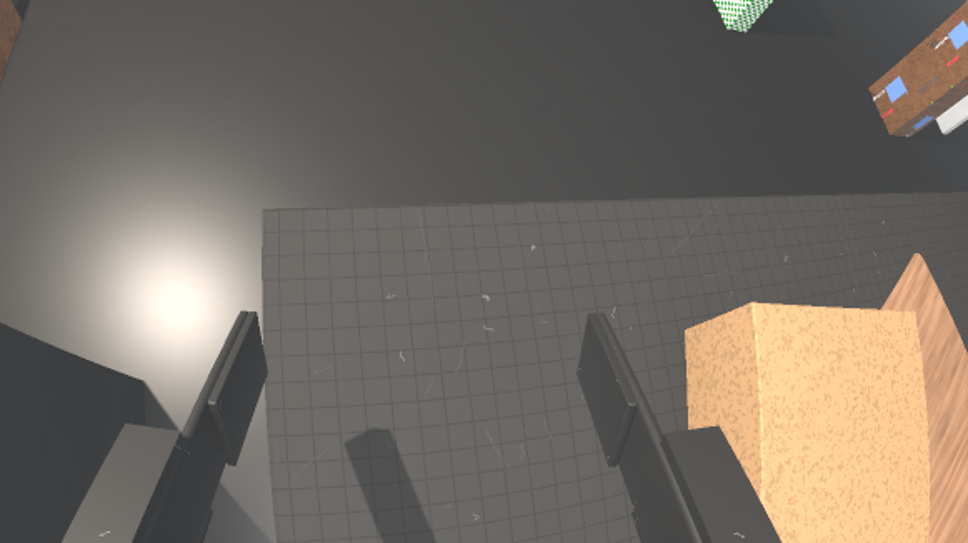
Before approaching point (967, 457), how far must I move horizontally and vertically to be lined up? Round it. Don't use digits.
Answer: Thirty-six centimetres right, then fourteen centimetres down
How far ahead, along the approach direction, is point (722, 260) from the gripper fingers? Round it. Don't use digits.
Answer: Nine centimetres
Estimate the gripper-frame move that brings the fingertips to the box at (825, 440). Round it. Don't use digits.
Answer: Fifteen centimetres right, then five centimetres down, then one centimetre back
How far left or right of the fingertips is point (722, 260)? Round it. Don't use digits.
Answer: Fourteen centimetres right
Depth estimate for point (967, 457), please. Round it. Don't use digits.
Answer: Twenty-two centimetres
